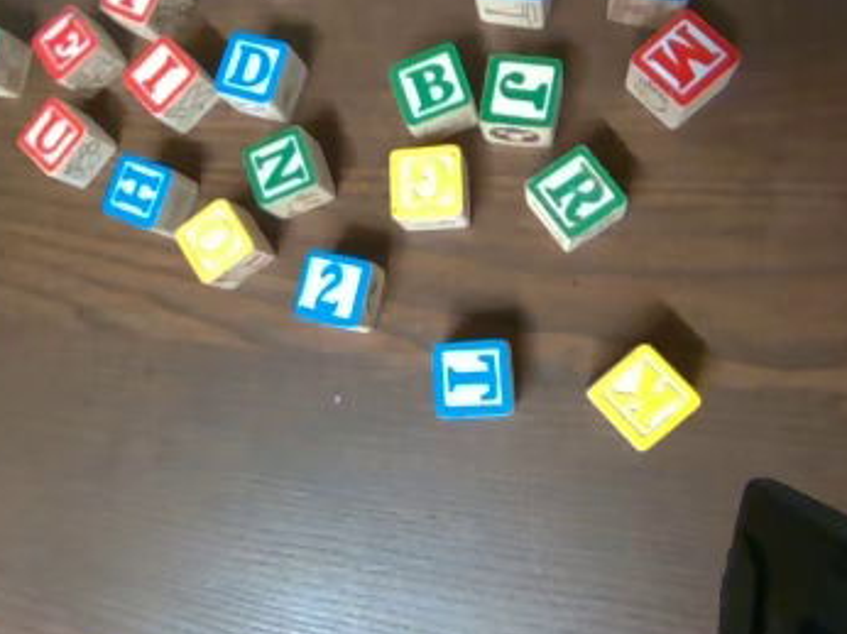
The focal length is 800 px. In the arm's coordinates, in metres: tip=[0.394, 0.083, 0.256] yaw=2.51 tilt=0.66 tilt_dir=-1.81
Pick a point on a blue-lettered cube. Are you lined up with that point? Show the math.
Blue-lettered cube: at (473, 365)
Spot straight below the gripper: (488, 464)
Offset right in the image ≈ -0.002 m
Offset up in the image ≈ 0.040 m
Image right, in the arm's axes = (cos(yaw), sin(yaw)) = (cos(2.51), sin(2.51)) = (-0.807, 0.590)
Image up, in the arm's axes = (-sin(yaw), cos(yaw)) = (-0.590, -0.807)
Move = offset right × image right + offset up × image up = -0.002 × (-0.807, 0.590) + 0.040 × (-0.590, -0.807) = (-0.022, -0.033) m
Goal = tip + move = (0.394, 0.083) + (-0.022, -0.033) = (0.372, 0.050) m
Distance to move = √((-0.022)² + (-0.033)²) = 0.040 m
Lined up (within 0.02 m)? 0.040 ≥ 0.02, so no
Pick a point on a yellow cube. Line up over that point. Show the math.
Yellow cube: at (642, 395)
Spot straight below the gripper: (488, 464)
Offset right in the image ≈ 0.060 m
Offset up in the image ≈ 0.028 m
Image right, in the arm's axes = (cos(yaw), sin(yaw)) = (cos(2.51), sin(2.51)) = (-0.807, 0.590)
Image up, in the arm's axes = (-sin(yaw), cos(yaw)) = (-0.590, -0.807)
Move = offset right × image right + offset up × image up = 0.060 × (-0.807, 0.590) + 0.028 × (-0.590, -0.807) = (-0.065, 0.013) m
Goal = tip + move = (0.394, 0.083) + (-0.065, 0.013) = (0.329, 0.096) m
Distance to move = √((-0.065)² + 0.013²) = 0.066 m
Lined up before the move (within 0.02 m)? 0.066 ≥ 0.02, so no
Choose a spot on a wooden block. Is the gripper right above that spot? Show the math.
Wooden block: at (686, 62)
Spot straight below the gripper: (488, 464)
Offset right in the image ≈ 0.085 m
Offset up in the image ≈ 0.156 m
Image right, in the arm's axes = (cos(yaw), sin(yaw)) = (cos(2.51), sin(2.51)) = (-0.807, 0.590)
Image up, in the arm's axes = (-sin(yaw), cos(yaw)) = (-0.590, -0.807)
Move = offset right × image right + offset up × image up = 0.085 × (-0.807, 0.590) + 0.156 × (-0.590, -0.807) = (-0.161, -0.076) m
Goal = tip + move = (0.394, 0.083) + (-0.161, -0.076) = (0.233, 0.007) m
Distance to move = √((-0.161)² + (-0.076)²) = 0.178 m
Lined up (within 0.02 m)? 0.178 ≥ 0.02, so no
